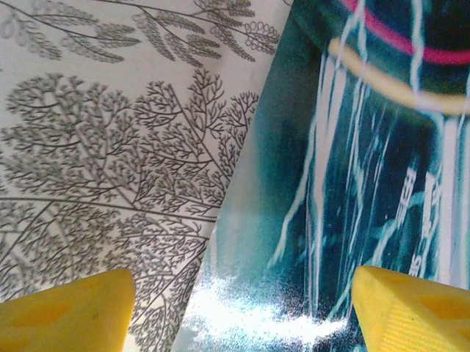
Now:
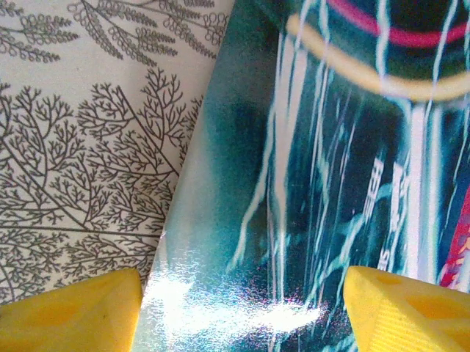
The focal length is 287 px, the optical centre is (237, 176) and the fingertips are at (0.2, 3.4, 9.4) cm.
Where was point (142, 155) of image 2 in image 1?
[186, 144]
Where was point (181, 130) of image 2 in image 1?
[220, 124]
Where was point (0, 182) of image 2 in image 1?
[69, 162]
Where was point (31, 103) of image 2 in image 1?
[99, 96]
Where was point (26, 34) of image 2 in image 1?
[99, 40]
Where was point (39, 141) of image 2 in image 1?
[102, 128]
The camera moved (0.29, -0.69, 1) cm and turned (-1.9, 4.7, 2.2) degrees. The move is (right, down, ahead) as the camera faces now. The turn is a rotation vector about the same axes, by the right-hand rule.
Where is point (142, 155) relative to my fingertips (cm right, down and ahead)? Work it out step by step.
Match in image 1: (186, 144)
Lens distortion: small
Corrected for the turn = (186, 144) rotated by (1.9, -4.7, -2.2) degrees = (160, 136)
Parallax in y = 136 - 155 = -19 px
Pixels from centre = 136 - 176 = -40 px
Depth = (focal length × move down - pixels from centre × move ahead) / parallax = (287 × (-0.69) - (-40) × 1) / (-19) = (-198.03 - (-40)) / (-19) = -158.03 / (-19) = 8.3 cm
Right of the camera = (x - centre x) × depth / focal length = (142 - 237) × 8.3 / 287 = -2.7 cm
Down from the camera = (y - centre y) × depth / focal length = (155 - 176) × 8.3 / 287 = -0.6 cm
Offset = (right, down, depth) - fingertips = (-2.7, -0.6, 8.3) - (0.2, 3.4, 9.4) = (-2.9, -4.0, -1.1) cm
Would closing now pinch that exact spot? no
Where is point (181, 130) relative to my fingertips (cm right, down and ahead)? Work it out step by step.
Match in image 1: (220, 124)
Lens distortion: small
Corrected for the turn = (220, 124) rotated by (1.9, -4.7, -2.2) degrees = (194, 115)
Parallax in y = 115 - 130 = -15 px
Pixels from centre = 115 - 176 = -61 px
Depth = (focal length × move down - pixels from centre × move ahead) / parallax = (287 × (-0.69) - (-61) × 1) / (-15) = (-198.03 - (-61)) / (-15) = -137.03 / (-15) = 9.1 cm
Right of the camera = (x - centre x) × depth / focal length = (181 - 237) × 9.1 / 287 = -1.8 cm
Down from the camera = (y - centre y) × depth / focal length = (130 - 176) × 9.1 / 287 = -1.5 cm
Offset = (right, down, depth) - fingertips = (-1.8, -1.5, 9.1) - (0.2, 3.4, 9.4) = (-2.0, -4.9, -0.3) cm
Would closing now pinch that exact spot? no
